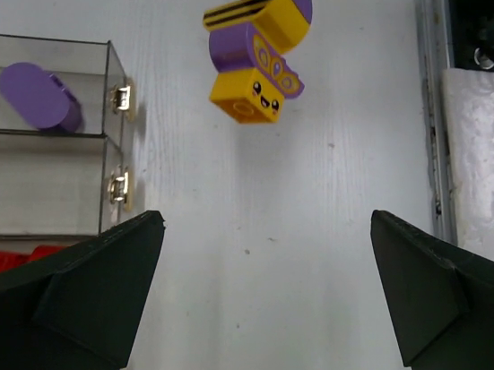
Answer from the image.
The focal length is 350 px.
> If the picture were rotated 90 degrees to the right, would the purple lego seen at (x=238, y=47) sit above or below the purple studded block seen at (x=40, y=98)?
below
> Horizontally speaking, is the purple studded block seen at (x=40, y=98) between the purple lego seen at (x=238, y=47) and the left edge of the image?
yes
> In a depth map coloured red for near and blue for far, would the purple lego seen at (x=238, y=47) be bluer than the purple studded block seen at (x=40, y=98)?
no
